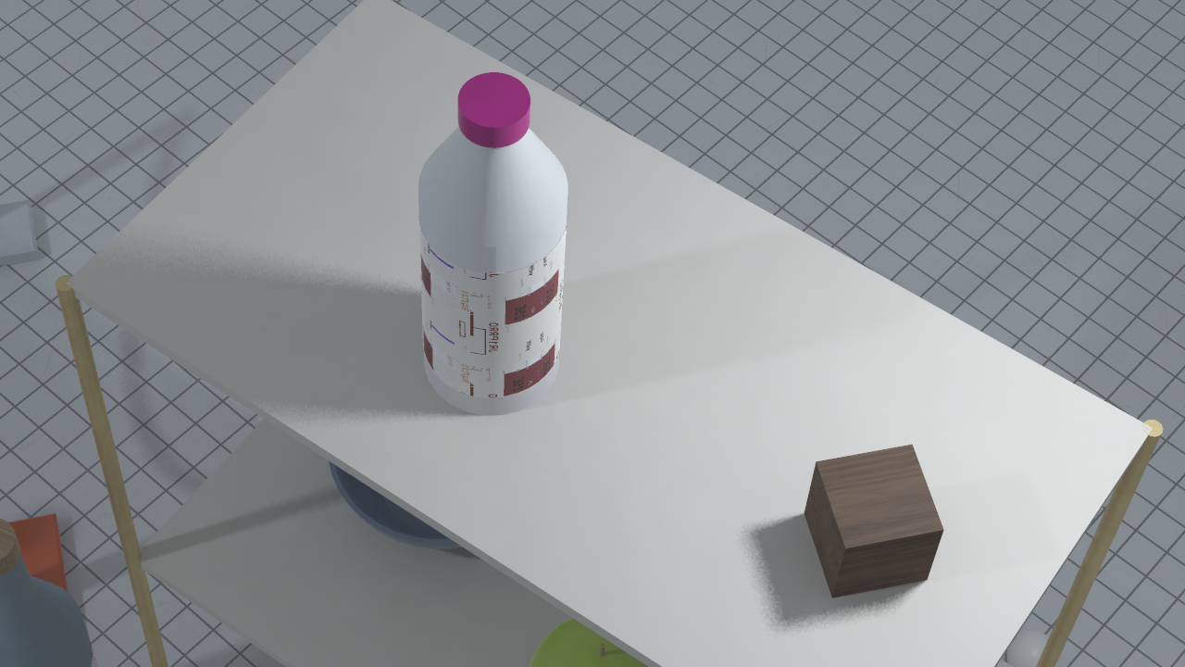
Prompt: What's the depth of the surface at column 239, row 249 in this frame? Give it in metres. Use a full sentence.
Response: The surface at column 239, row 249 appears at a camera distance of 1.129 meters.

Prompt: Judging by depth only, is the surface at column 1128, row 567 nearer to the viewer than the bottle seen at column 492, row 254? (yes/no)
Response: No.

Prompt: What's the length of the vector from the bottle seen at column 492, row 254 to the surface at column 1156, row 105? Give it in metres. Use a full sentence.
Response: The Euclidean distance from the bottle seen at column 492, row 254 to the surface at column 1156, row 105 measures 1.105 meters.

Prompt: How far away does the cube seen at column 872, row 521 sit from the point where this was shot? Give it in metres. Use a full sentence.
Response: The depth at the cube seen at column 872, row 521 is 1.003 meters.

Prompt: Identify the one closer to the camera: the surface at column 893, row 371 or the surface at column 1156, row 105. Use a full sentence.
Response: Between the surface at column 893, row 371 and the surface at column 1156, row 105, the one more in the foreground is the surface at column 893, row 371.

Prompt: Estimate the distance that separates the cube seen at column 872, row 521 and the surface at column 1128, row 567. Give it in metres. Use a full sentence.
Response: Taking depth into account, the cube seen at column 872, row 521 and the surface at column 1128, row 567 are 0.733 meters apart.

